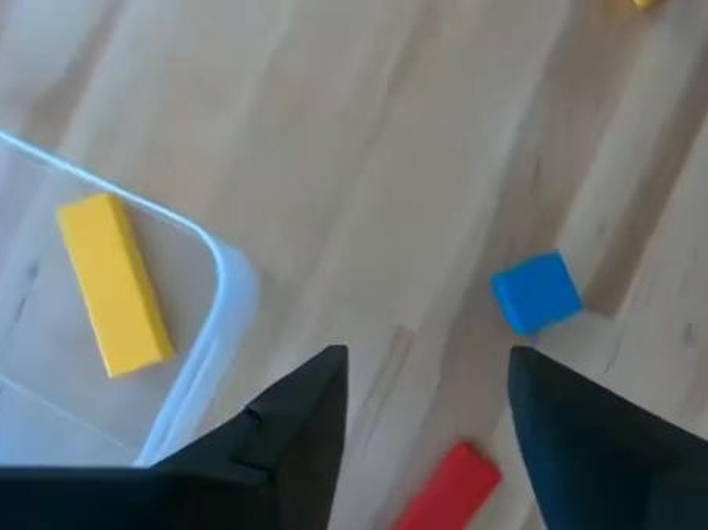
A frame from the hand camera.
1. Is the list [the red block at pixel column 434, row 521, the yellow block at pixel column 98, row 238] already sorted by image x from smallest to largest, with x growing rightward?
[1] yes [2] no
[2]
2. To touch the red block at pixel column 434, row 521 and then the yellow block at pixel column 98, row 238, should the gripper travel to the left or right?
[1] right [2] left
[2]
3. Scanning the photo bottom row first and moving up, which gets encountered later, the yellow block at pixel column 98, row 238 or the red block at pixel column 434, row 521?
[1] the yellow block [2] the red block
[1]
